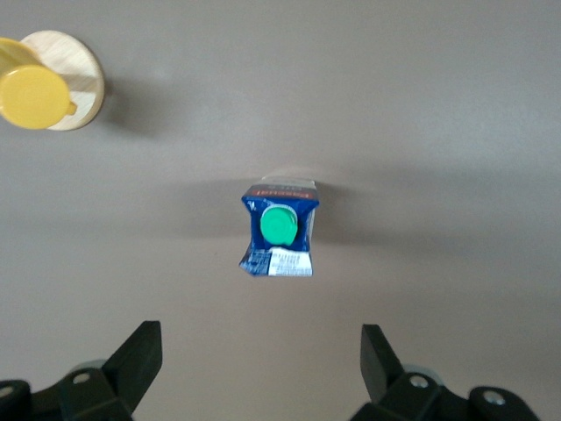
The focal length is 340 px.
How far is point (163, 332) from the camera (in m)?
0.547
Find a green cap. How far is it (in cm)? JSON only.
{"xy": [279, 219], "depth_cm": 29.3}
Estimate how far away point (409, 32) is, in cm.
44.5
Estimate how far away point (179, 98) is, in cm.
47.4
